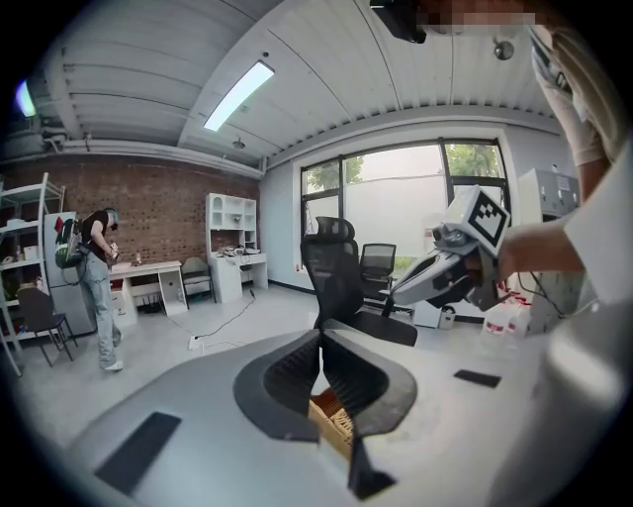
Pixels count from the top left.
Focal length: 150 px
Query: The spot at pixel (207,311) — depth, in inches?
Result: Depth: 75.3 inches.
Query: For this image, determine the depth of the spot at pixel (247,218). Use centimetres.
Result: 302.5 centimetres from the camera.
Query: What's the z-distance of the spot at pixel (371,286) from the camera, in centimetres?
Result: The camera is 176.0 centimetres from the spot at pixel (371,286).
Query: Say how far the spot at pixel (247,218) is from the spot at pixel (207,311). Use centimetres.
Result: 201.5 centimetres
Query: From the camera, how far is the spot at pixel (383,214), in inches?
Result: Roughly 89.5 inches.
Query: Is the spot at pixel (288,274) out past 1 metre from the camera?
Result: Yes
